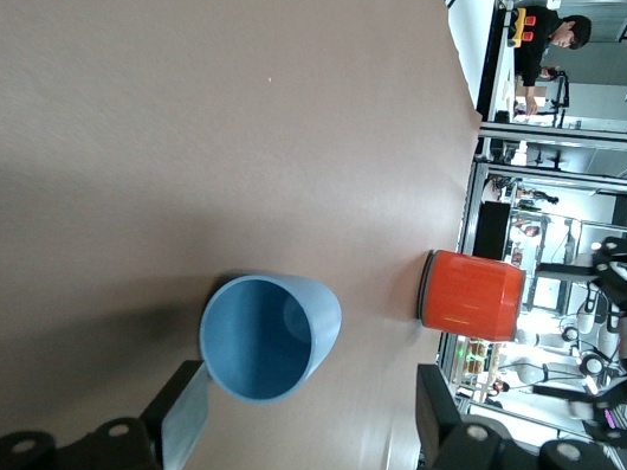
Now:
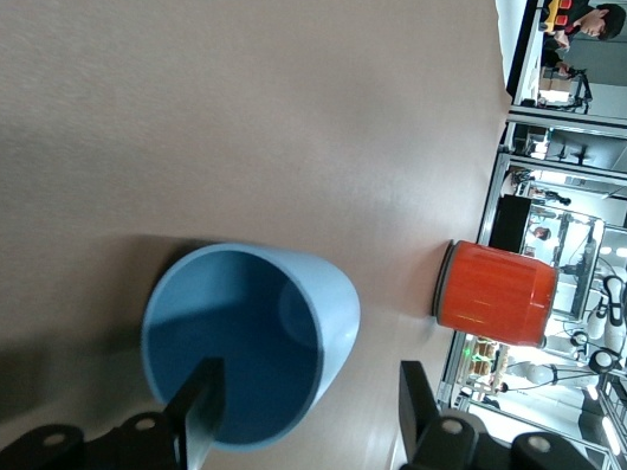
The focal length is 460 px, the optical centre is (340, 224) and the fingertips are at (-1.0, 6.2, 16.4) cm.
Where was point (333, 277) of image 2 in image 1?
[320, 291]
